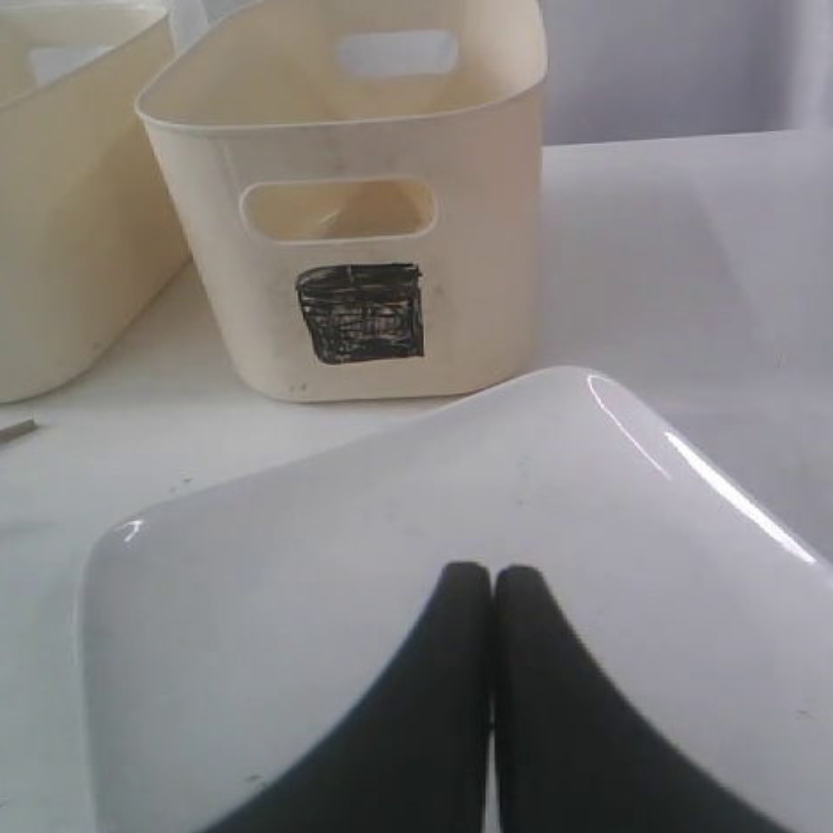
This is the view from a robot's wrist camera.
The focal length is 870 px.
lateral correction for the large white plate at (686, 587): Right.
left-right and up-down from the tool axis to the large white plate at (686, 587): 7.5 cm to the right, 10.9 cm down.
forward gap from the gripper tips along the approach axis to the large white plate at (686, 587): 17.3 cm.
